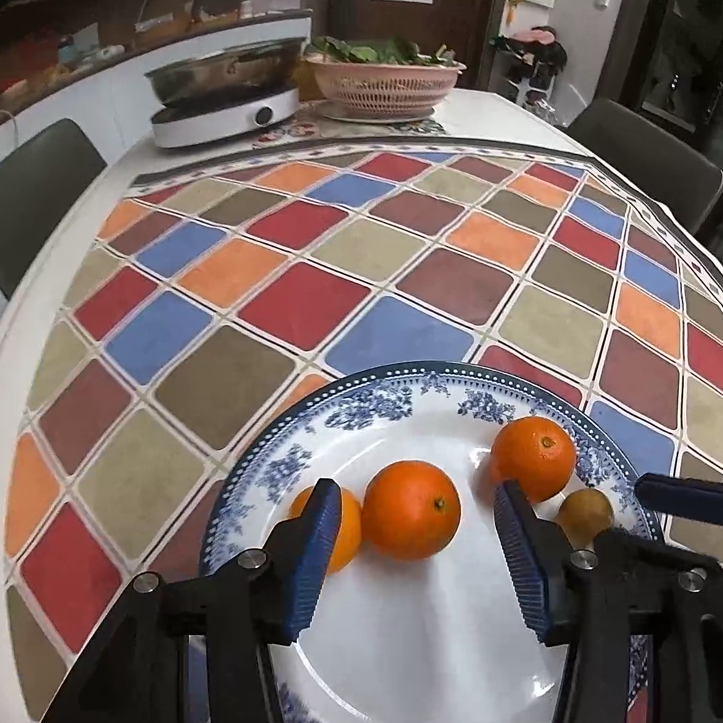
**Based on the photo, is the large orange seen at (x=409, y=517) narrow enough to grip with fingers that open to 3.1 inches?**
yes

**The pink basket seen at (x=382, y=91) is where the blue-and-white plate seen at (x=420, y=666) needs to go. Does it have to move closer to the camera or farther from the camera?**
farther

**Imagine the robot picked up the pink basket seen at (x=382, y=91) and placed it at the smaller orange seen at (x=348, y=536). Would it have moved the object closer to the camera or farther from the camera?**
closer

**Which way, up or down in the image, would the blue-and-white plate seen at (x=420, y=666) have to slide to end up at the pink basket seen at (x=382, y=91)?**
up

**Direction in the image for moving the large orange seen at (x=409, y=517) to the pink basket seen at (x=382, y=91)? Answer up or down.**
up

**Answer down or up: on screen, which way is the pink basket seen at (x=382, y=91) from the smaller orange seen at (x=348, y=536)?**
up

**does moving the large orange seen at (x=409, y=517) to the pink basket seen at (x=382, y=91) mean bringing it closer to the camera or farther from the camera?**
farther

